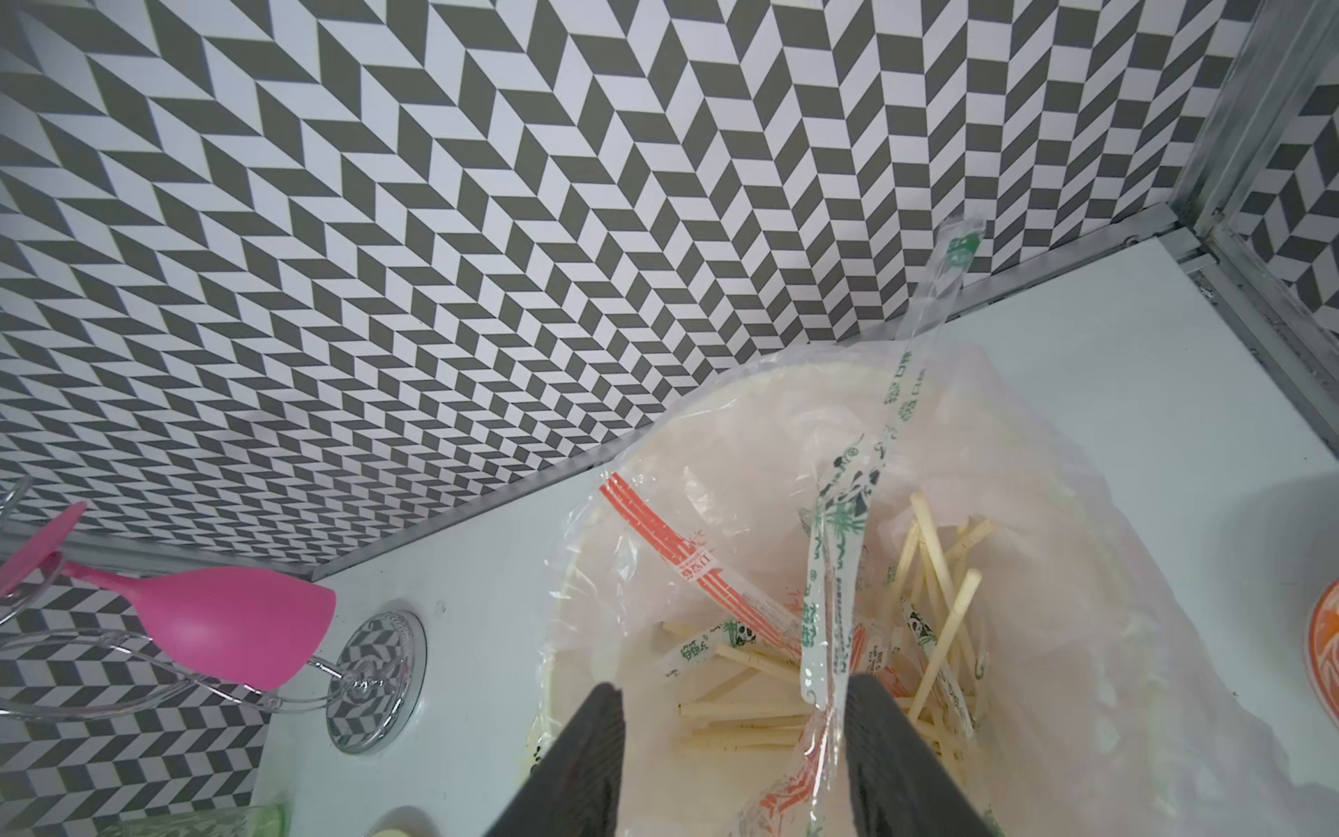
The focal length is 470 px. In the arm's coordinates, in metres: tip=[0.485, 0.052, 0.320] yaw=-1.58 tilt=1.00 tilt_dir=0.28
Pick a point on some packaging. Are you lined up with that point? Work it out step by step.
Packaging: at (760, 498)
Where the gripper would land, going straight down: (872, 701)
Gap right in the image ≈ -0.017 m
Gap up in the image ≈ 0.079 m
Image right, in the arm's axes = (cos(yaw), sin(yaw)) = (cos(-1.58), sin(-1.58)) = (-0.009, -1.000)
Image up, in the arm's axes = (-sin(yaw), cos(yaw)) = (1.000, -0.009)
Move = gap right × image right + gap up × image up = -0.017 × (-0.009, -1.000) + 0.079 × (1.000, -0.009) = (0.079, 0.016) m
New position = tip + move = (0.485, 0.052) + (0.079, 0.016) = (0.564, 0.068) m
Length of the move = √(0.079² + 0.016²) = 0.081 m
Lined up (within 0.02 m)? 0.081 ≥ 0.02, so no
